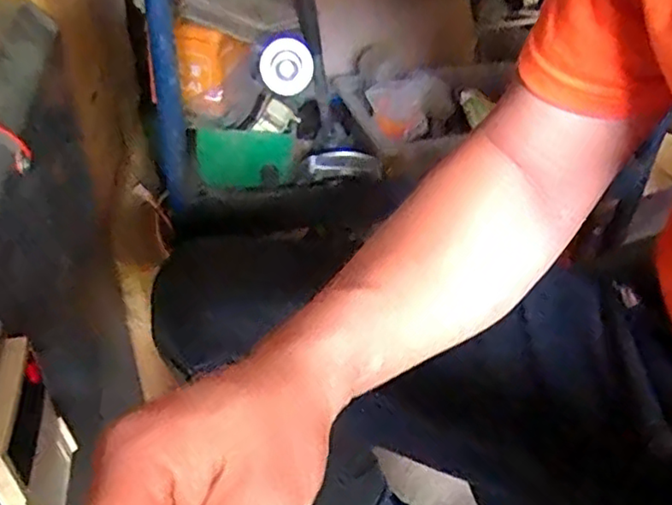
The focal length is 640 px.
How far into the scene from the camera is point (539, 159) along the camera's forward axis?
35.6 centimetres

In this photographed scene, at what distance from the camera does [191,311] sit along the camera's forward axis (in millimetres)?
567

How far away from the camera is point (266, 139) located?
71.3cm

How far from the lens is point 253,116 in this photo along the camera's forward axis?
2.232ft

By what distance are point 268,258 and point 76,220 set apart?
0.601 feet

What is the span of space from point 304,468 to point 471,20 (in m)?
0.774

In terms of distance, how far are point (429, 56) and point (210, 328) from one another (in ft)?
1.514

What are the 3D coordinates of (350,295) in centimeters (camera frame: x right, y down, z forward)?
(0.7, 2.0, 30.3)

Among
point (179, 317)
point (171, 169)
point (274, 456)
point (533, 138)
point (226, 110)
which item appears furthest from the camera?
point (226, 110)

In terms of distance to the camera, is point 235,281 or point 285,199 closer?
point 235,281

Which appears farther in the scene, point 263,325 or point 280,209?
point 280,209

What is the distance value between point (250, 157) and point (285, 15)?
0.513 feet

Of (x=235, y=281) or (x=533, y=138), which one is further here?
(x=235, y=281)

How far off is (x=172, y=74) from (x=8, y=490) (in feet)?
1.266

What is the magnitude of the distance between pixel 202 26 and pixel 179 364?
330 mm

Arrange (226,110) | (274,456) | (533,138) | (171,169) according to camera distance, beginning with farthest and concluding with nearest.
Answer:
(226,110)
(171,169)
(533,138)
(274,456)

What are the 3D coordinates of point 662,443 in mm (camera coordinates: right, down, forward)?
(172, 101, 336)

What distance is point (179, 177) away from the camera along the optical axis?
25.63 inches

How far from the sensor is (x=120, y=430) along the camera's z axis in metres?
0.214

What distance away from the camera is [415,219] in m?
0.353

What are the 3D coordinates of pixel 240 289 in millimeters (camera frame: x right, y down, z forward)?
(-89, 35, 598)

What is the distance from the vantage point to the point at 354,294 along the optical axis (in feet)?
0.995

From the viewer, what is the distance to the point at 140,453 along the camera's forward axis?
209 mm
